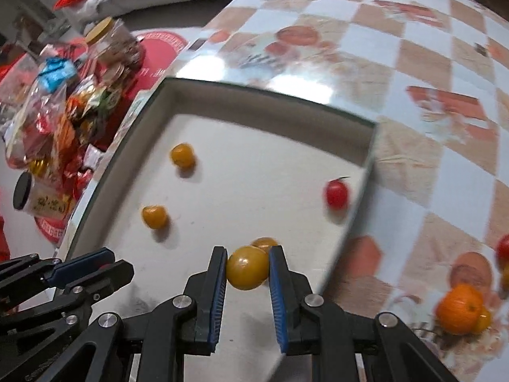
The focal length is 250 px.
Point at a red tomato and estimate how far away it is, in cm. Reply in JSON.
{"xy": [335, 191], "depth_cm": 16.2}
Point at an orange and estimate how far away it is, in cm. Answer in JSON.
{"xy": [248, 265], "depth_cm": 11.0}
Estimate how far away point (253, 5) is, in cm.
28.9
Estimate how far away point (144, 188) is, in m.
0.23
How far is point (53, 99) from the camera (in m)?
0.53
